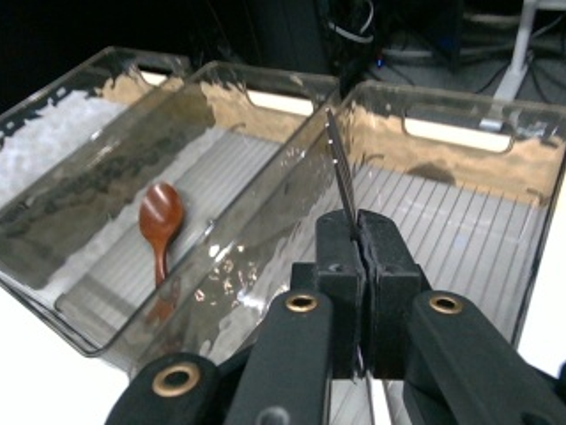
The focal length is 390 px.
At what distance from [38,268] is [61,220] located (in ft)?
0.156

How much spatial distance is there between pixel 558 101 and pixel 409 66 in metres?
0.594

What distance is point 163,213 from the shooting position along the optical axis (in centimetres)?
34.7

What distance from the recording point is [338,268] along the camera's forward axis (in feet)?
0.249

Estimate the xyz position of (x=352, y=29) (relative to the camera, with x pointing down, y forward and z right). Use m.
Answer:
(-0.731, 1.511, 0.280)

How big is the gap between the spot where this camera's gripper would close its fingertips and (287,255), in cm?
17.7

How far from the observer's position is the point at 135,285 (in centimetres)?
32.6

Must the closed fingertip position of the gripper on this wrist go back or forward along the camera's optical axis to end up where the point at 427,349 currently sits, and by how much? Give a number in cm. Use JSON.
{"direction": "back", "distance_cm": 5.0}

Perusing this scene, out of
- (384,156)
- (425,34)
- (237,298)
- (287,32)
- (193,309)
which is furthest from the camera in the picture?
(425,34)

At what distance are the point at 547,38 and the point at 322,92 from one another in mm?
1678

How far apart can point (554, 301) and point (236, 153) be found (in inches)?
12.09

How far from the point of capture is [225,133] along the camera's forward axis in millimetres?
437

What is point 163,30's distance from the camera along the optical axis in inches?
46.29

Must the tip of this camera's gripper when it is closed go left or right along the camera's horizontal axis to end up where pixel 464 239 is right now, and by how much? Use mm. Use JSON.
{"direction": "right", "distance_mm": 116}

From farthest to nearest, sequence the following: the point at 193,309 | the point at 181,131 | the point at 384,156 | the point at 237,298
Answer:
the point at 181,131 > the point at 384,156 > the point at 237,298 > the point at 193,309

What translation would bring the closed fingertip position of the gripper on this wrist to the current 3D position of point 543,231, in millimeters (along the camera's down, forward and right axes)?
(3, 72, 114)

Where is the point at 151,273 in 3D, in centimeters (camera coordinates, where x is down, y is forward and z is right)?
(5.1, 32.9, -10.9)

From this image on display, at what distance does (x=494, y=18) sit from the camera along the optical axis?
167.5cm

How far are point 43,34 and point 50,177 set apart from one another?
64.1 cm

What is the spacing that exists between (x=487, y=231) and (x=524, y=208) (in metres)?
0.037

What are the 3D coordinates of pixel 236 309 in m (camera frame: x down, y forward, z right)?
(0.062, 0.251, -0.030)

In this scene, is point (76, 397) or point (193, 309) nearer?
point (193, 309)

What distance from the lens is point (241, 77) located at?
38.6 cm

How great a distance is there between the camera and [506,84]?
134.3 cm

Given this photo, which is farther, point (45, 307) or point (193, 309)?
point (45, 307)

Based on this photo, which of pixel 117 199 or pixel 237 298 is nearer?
pixel 237 298

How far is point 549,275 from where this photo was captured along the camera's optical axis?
0.237m
